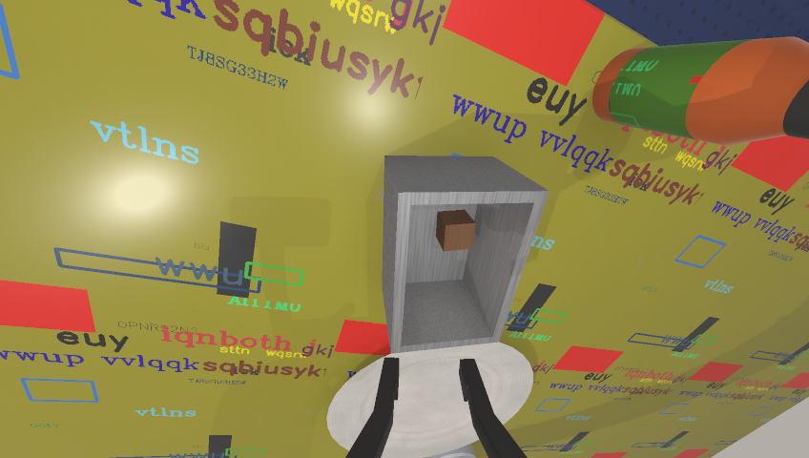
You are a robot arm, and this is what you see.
planar gripper move to the bottle (cm; positive means right and up) = 13.4, 12.8
required vertical end effector shift to the plate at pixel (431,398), wrist frame (cm; count up as positive) = -21.9
planar gripper move to the cube (cm; use signs: + is right and up) = 2.4, 3.8
the plate left-right relation to gripper = right
lateral correction for the spot at pixel (495,210) = right
the spot at pixel (155,63) in-plane end effector correction (cm; use signs: + is right and up) = -15.1, 14.3
